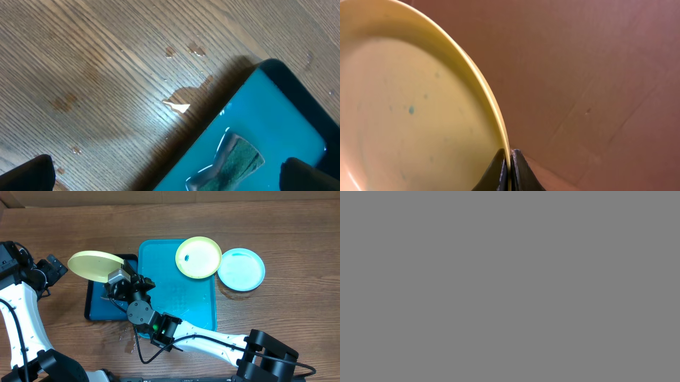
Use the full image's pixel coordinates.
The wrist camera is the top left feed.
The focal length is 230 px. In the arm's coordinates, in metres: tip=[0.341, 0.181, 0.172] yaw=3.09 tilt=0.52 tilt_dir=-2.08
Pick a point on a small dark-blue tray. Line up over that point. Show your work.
Small dark-blue tray: pixel (275, 128)
Spot straight below the gripper: (129, 114)
Offset right in the image ≈ 0.190 m
Offset up in the image ≈ -0.021 m
Image right, in the arm's axes = (cos(yaw), sin(yaw)) = (cos(3.09), sin(3.09)) = (-0.999, 0.052)
Image up, in the arm's axes = (-sin(yaw), cos(yaw)) = (-0.052, -0.999)
Move = offset right * image right + offset up * image up = 0.190 * (-0.999, 0.052) + (-0.021) * (-0.052, -0.999) = (-0.189, 0.031) m
Goal = tip + move = (0.341, 0.181) + (-0.189, 0.031) = (0.152, 0.212) m
Distance to move = sqrt((-0.189)^2 + 0.031^2) = 0.192 m
Lined up before moving (within 0.02 m)? 0.192 >= 0.02, so no
